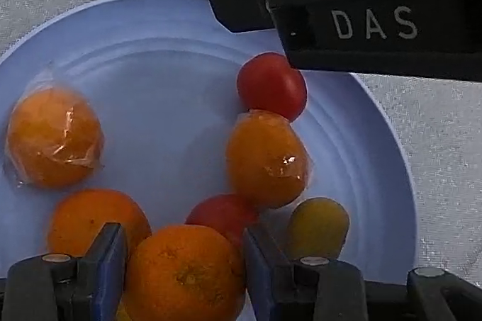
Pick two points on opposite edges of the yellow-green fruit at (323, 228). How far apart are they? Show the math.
Real size: about 2.7 cm
Opposite edges: (287, 228), (349, 228)
Size in pixels = 349 - 287 = 62 px
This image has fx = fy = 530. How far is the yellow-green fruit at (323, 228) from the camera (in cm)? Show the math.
Depth = focal length * real size / size in pixels = 530 * 2.7 / 62 = 23.1 cm
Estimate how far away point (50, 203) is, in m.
0.21
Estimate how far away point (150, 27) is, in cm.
24.7
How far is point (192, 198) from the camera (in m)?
0.23
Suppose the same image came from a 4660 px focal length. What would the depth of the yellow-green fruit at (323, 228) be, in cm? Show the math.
Depth = focal length * real size / size in pixels = 4660 * 2.7 / 62 = 202.9 cm
